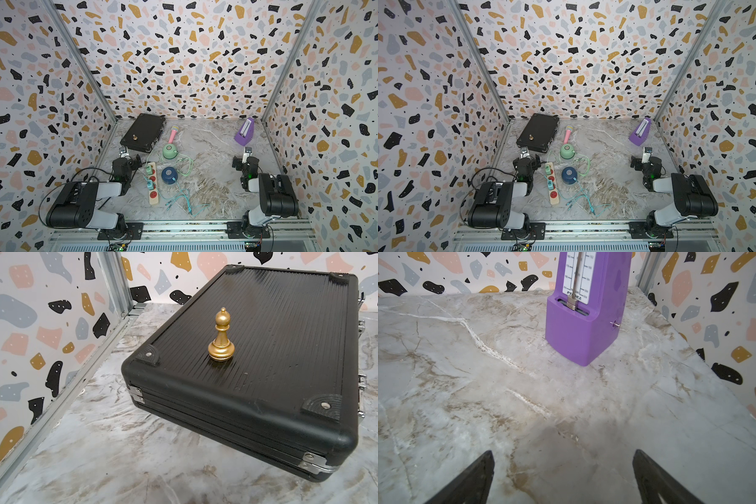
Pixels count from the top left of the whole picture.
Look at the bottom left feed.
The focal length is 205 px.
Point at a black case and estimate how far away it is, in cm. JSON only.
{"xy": [249, 356], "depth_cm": 19.4}
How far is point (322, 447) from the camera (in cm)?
14.2
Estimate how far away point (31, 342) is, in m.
0.295
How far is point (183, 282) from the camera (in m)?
0.416
